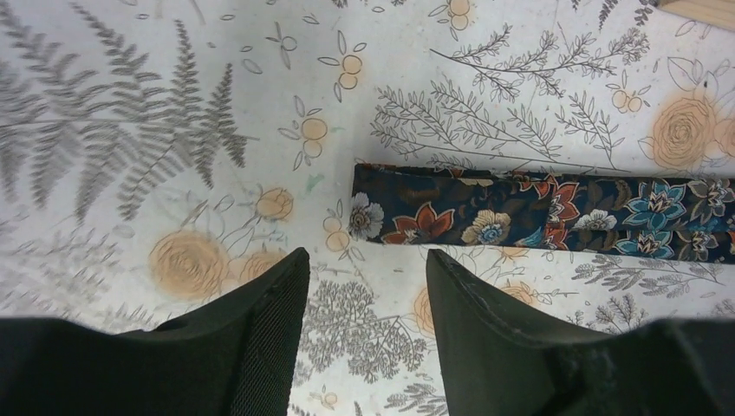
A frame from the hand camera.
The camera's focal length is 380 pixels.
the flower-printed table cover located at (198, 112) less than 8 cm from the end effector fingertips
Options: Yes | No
No
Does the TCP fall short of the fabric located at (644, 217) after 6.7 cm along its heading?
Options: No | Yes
No
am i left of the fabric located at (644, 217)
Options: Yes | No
Yes
